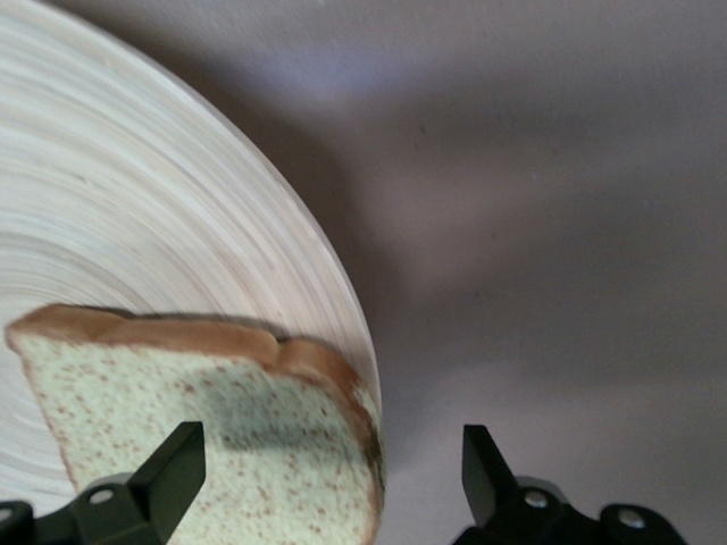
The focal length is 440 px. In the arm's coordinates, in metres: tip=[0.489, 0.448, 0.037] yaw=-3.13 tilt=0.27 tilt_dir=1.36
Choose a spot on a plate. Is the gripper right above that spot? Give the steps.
Plate: pixel (142, 207)
Going straight down, the gripper lands at: (337, 434)
Offset right in the image ≈ -0.063 m
Offset up in the image ≈ 0.084 m
Image right, in the arm's axes = (cos(yaw), sin(yaw)) = (cos(-3.13), sin(-3.13)) = (-1.000, -0.012)
Image up, in the arm's axes = (-sin(yaw), cos(yaw)) = (0.012, -1.000)
Move = offset right × image right + offset up × image up = -0.063 × (-1.000, -0.012) + 0.084 × (0.012, -1.000) = (0.064, -0.083) m
Goal = tip + move = (0.489, 0.448) + (0.064, -0.083) = (0.553, 0.365) m
Length of the move = √(0.064² + (-0.083)²) = 0.105 m
Lined up (within 0.02 m)? 0.105 ≥ 0.02, so no
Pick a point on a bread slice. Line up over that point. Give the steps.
Bread slice: pixel (289, 414)
Going straight down, the gripper lands at: (337, 434)
Offset right in the image ≈ -0.015 m
Offset up in the image ≈ 0.016 m
Image right, in the arm's axes = (cos(yaw), sin(yaw)) = (cos(-3.13), sin(-3.13)) = (-1.000, -0.012)
Image up, in the arm's axes = (-sin(yaw), cos(yaw)) = (0.012, -1.000)
Move = offset right × image right + offset up × image up = -0.015 × (-1.000, -0.012) + 0.016 × (0.012, -1.000) = (0.015, -0.016) m
Goal = tip + move = (0.489, 0.448) + (0.015, -0.016) = (0.504, 0.432) m
Length of the move = √(0.015² + (-0.016)²) = 0.022 m
Lined up before the move (within 0.02 m)? 0.022 ≥ 0.02, so no
